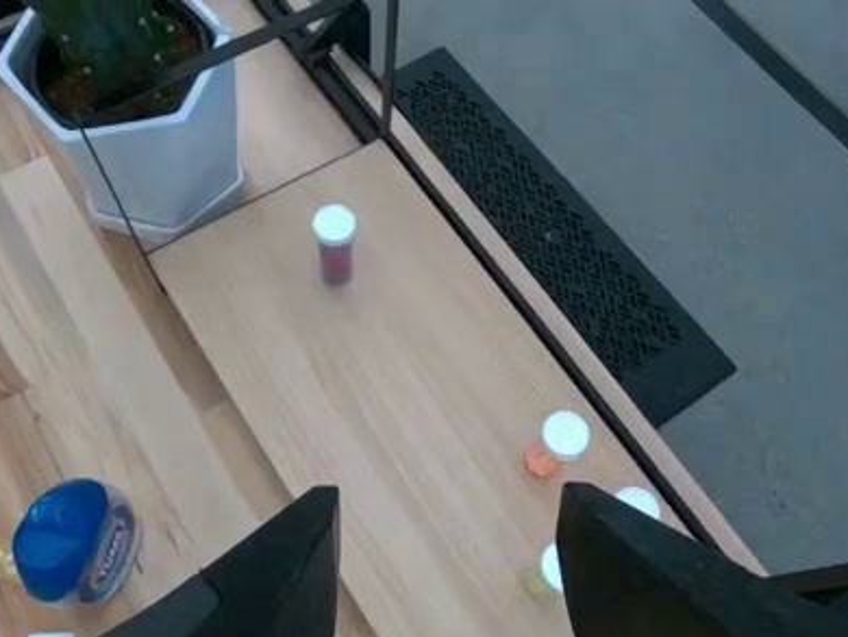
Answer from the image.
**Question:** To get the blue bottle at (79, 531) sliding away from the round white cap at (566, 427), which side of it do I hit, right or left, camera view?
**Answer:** Right.

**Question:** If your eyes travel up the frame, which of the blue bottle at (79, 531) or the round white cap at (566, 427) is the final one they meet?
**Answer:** The round white cap.

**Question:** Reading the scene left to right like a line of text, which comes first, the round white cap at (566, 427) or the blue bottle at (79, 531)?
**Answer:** The blue bottle.

